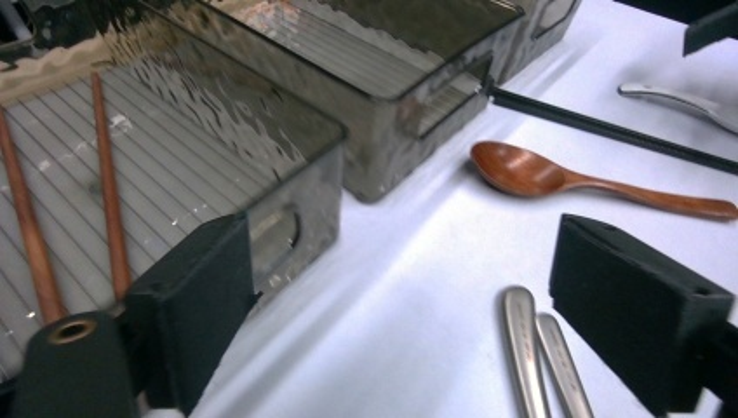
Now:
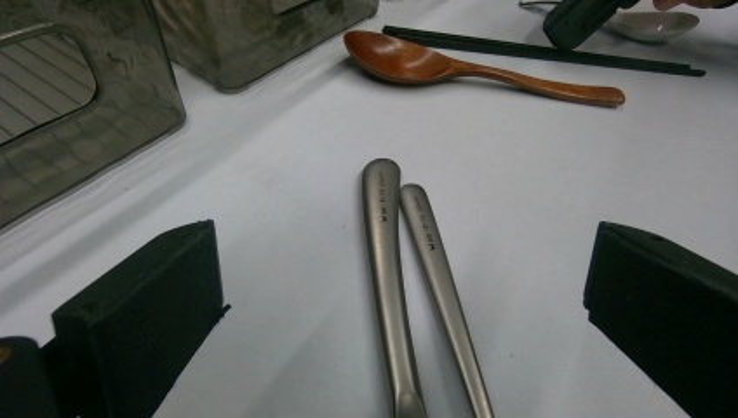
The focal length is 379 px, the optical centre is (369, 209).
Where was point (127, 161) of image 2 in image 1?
[297, 278]
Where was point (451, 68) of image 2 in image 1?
[568, 182]
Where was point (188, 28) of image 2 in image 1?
[346, 155]
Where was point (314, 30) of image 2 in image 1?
[439, 138]
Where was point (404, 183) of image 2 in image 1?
[538, 313]
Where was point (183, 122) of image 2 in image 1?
[336, 238]
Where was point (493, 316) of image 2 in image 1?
out of view
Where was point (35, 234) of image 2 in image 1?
[239, 355]
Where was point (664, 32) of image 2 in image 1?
out of view
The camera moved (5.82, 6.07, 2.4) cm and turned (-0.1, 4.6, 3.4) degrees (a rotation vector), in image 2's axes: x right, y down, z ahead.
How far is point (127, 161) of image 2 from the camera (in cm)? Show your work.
Same point in image 1: (297, 278)
Lens distortion: small
Without the rotation = (297, 278) rotated by (0.1, -4.6, -3.4) degrees = (269, 284)
Shift in x = 269 - 127 = 142 px
Pixels from centre = 269 - 369 = -100 px
Depth = (focal length * move right - pixels from centre * move ahead) / shift = (379 * 5.82 - (-100) * 2.4) / 142 = (2205.78 - (-240)) / 142 = 2445.78 / 142 = 17.2 cm
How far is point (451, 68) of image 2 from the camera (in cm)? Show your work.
Same point in image 1: (568, 182)
Lens distortion: small
Without the rotation = (568, 182) rotated by (0.1, -4.6, -3.4) degrees = (529, 172)
Shift in y = 172 - 68 = 104 px
Pixels from centre = 172 - 209 = -37 px
Depth = (focal length * move down - pixels from centre * move ahead) / shift = (379 * 6.07 - (-37) * 2.4) / 104 = (2300.53 - (-88.8)) / 104 = 2389.33 / 104 = 23.0 cm
